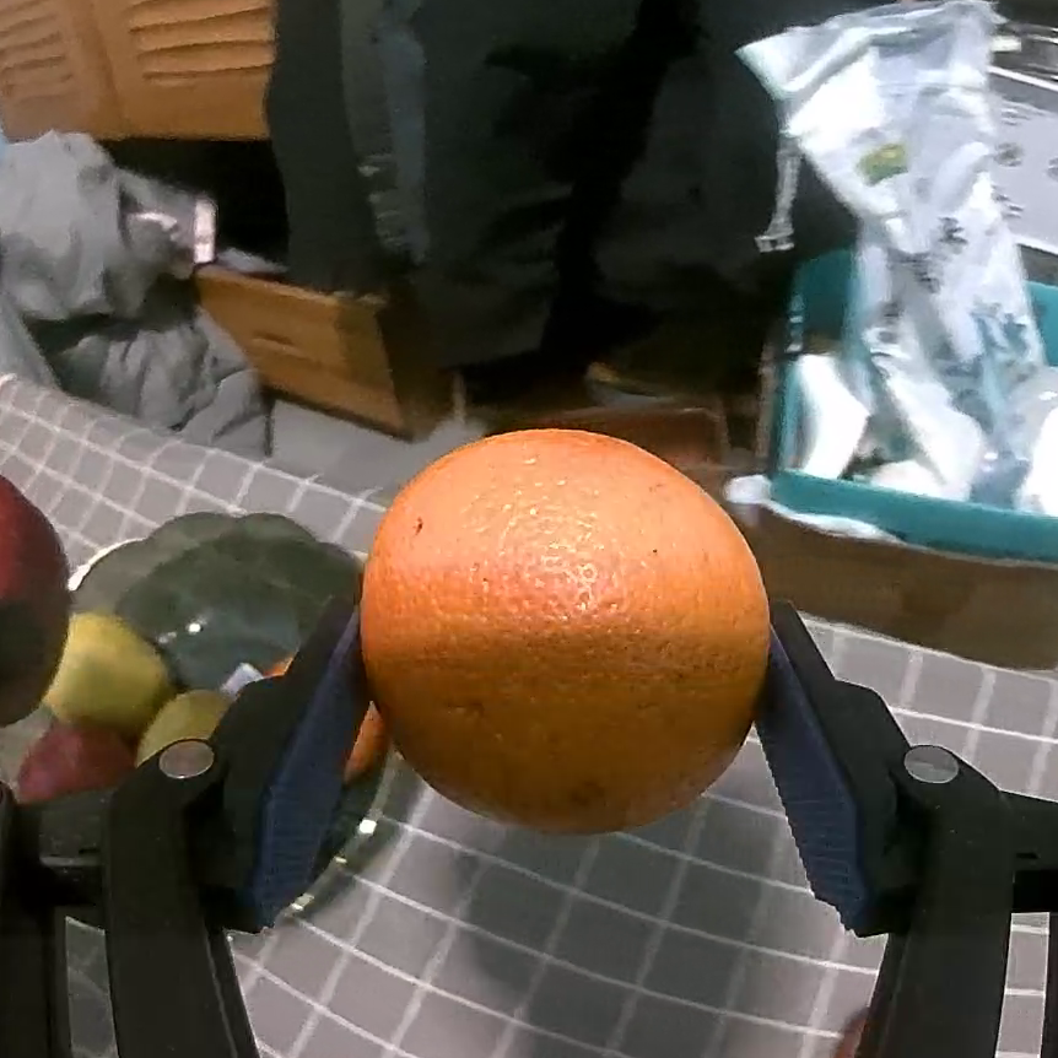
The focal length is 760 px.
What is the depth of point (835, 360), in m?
0.582
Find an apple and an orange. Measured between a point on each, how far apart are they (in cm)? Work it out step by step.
Apple: at (74, 757), depth ≈ 27.9 cm
Orange: at (565, 608), depth ≈ 8.9 cm
Difference across the image ≈ 26.6 cm
Depth difference = 27.9 − 8.9 = 19.0 cm
Straight-line distance = √(difference across the image² + depth difference²) = √(26.6² + 19.0²) = 32.7 cm
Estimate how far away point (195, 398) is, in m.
0.931
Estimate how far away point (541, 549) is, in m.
0.093
